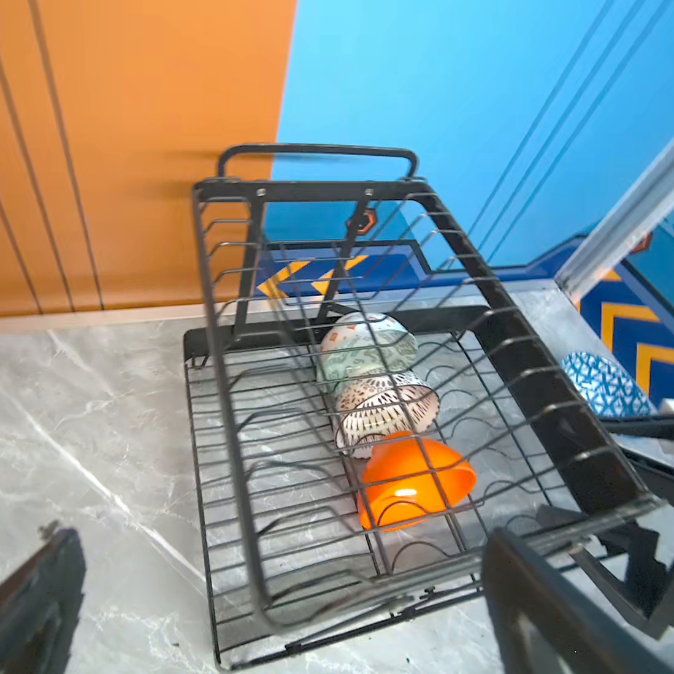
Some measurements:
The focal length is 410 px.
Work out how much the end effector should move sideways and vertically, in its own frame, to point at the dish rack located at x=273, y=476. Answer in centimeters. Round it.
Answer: In gripper coordinates, pointing the fingers straight at the dish rack located at x=273, y=476 calls for a shift of 1 centimetre left and 25 centimetres down.
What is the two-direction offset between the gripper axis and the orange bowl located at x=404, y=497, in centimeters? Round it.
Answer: The sideways and vertical offset from the gripper's axis to the orange bowl located at x=404, y=497 is 11 centimetres right and 22 centimetres down.
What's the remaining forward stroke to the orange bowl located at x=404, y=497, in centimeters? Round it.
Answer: Ignoring sideways offset, the orange bowl located at x=404, y=497 is ahead of the fingertips along the gripper's axis by 21 centimetres.
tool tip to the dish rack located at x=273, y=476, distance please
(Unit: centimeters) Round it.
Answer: Right now, the dish rack located at x=273, y=476 is 36 centimetres from the gripper tips.
